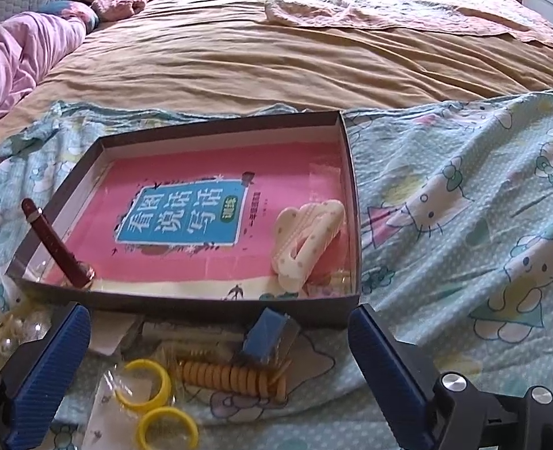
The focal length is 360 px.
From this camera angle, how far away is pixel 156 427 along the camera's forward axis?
18.0 centimetres

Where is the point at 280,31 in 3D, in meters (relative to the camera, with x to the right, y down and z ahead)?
(0.022, -0.412, 0.681)

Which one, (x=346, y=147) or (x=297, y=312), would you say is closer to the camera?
(x=297, y=312)

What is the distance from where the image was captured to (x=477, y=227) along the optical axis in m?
0.261

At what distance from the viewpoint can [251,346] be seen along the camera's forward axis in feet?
0.643

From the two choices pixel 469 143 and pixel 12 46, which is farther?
pixel 12 46

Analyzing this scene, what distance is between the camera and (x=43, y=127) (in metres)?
0.535

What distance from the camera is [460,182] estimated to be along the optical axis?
0.301 metres

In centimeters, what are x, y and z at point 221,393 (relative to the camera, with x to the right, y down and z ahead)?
(-3.2, 10.8, 20.6)

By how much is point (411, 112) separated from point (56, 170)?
1.585 feet

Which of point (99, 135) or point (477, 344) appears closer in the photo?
point (477, 344)

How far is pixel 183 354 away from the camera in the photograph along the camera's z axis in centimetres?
22.0

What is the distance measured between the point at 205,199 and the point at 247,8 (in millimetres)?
842

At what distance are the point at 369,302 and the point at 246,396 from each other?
0.360 feet

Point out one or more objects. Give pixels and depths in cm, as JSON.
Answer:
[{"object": "small blue box", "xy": [269, 333], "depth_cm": 20.0}, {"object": "white hair clip", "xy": [306, 244], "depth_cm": 25.3}]

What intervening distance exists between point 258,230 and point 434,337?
17.0 centimetres

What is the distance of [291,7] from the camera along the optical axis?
2.402 feet

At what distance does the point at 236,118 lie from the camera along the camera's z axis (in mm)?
378
